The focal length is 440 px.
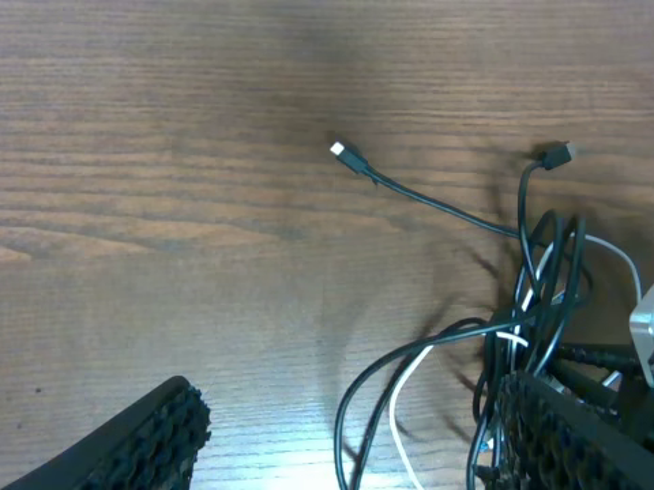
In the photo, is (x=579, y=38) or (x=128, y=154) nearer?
(x=128, y=154)

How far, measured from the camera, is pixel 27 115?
12.19 inches

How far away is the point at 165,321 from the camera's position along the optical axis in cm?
29.8

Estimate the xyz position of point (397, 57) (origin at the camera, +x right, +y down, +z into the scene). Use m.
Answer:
(0.054, -0.144, 0.337)

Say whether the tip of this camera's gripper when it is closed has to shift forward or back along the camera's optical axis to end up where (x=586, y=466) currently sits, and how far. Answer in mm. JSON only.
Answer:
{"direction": "back", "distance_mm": 31}

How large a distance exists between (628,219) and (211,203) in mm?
318

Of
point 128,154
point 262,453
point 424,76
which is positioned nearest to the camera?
point 262,453

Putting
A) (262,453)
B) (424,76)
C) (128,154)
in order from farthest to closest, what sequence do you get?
1. (424,76)
2. (128,154)
3. (262,453)

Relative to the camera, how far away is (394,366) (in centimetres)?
30.5

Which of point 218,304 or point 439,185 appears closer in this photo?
point 218,304

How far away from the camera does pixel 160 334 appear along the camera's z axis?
296mm

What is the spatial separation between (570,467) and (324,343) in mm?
240

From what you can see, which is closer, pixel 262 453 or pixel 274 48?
pixel 262 453

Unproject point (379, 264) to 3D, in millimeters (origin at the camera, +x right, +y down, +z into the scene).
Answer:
(38, 14, 314)

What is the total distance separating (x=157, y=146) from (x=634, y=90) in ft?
1.24

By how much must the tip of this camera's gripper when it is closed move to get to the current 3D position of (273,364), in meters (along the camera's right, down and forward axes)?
(-0.040, 0.046, 0.204)

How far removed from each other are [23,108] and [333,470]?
0.32 metres

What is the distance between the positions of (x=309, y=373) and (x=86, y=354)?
0.474 feet

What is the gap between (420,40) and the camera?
0.34 meters

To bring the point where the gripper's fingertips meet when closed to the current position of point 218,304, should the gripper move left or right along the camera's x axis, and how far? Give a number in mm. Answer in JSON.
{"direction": "left", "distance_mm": 76}

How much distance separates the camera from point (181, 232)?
0.31 m

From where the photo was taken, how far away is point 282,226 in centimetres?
31.2

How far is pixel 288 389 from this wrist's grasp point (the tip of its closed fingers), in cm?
21.4

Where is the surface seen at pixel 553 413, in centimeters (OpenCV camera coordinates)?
(3.9, 2.9, 7.4)

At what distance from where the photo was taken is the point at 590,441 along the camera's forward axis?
64 millimetres

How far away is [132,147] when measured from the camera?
312 millimetres
